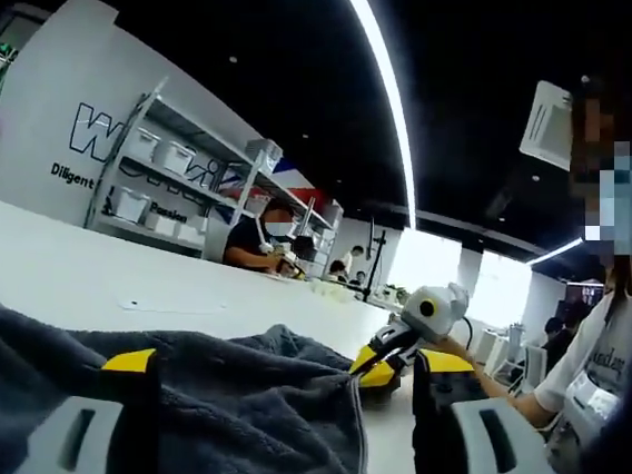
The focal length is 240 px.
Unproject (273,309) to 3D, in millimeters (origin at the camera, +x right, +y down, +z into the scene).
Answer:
(-123, 211, 651)

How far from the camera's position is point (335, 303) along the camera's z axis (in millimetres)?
1245

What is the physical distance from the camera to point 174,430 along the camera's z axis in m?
0.10

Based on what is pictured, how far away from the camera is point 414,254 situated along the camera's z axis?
241.35 inches

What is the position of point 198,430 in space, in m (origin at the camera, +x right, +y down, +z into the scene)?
(-0.079, 0.136, 0.107)

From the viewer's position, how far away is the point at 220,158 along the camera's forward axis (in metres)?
2.78

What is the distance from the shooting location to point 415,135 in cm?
279.2

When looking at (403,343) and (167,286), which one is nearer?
(403,343)

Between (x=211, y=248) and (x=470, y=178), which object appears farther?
(x=470, y=178)

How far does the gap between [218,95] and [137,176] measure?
1.58 meters

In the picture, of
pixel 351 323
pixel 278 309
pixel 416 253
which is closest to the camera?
pixel 278 309

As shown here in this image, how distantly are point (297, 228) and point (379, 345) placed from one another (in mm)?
3936

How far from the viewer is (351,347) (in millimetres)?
521

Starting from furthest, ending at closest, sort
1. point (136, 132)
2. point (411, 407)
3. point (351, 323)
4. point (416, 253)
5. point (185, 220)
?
point (416, 253) → point (185, 220) → point (136, 132) → point (351, 323) → point (411, 407)

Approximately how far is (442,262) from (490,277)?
1.60 metres

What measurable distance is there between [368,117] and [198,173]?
2.29 metres

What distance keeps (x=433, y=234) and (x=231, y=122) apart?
18.535ft

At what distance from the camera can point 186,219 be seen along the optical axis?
2.66m

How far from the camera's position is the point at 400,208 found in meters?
5.59

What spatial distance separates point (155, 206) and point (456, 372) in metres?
2.89

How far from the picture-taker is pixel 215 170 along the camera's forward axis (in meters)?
2.89

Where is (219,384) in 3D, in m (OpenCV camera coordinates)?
(-0.088, 0.138, 0.175)

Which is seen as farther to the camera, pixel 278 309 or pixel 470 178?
pixel 470 178
